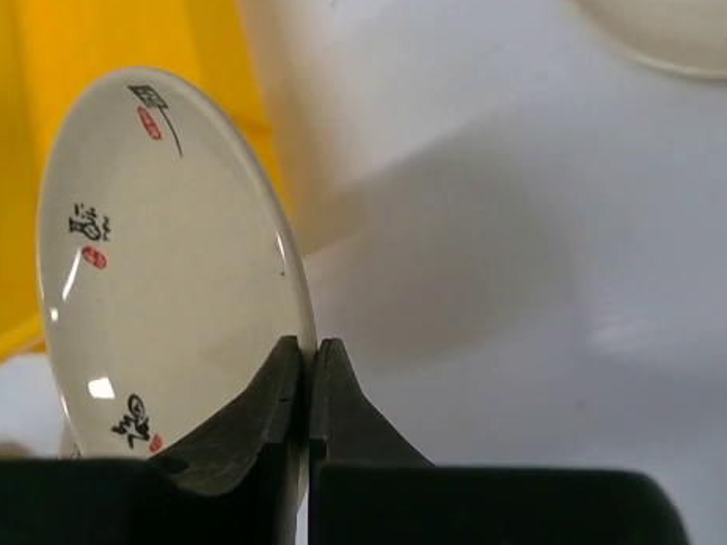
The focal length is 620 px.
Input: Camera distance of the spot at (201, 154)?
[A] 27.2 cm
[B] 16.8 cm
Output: [B]
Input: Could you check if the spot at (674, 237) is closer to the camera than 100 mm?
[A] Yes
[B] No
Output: [B]
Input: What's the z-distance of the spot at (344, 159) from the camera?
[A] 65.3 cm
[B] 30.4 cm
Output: [B]
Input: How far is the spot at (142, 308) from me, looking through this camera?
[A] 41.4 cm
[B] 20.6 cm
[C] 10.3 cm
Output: [B]
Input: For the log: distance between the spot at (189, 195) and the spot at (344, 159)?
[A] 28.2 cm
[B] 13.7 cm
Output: [B]
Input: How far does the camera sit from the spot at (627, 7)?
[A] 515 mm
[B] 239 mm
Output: [B]
